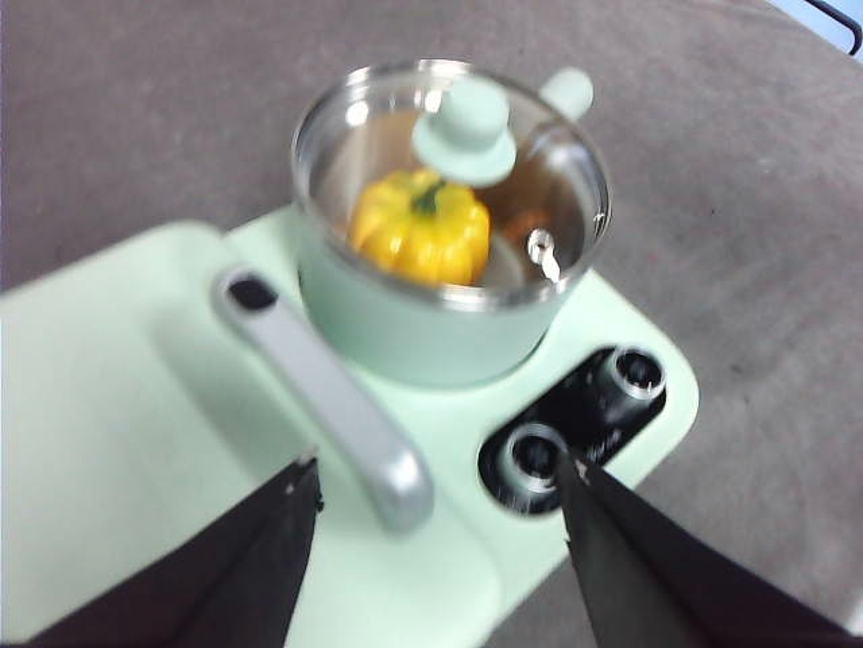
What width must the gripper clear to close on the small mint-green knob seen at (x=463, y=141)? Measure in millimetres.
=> I'd estimate 45 millimeters.
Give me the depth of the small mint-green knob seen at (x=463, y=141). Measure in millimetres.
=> The depth is 282 millimeters.
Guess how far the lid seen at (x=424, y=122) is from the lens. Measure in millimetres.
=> The lid seen at (x=424, y=122) sits about 298 millimeters away.
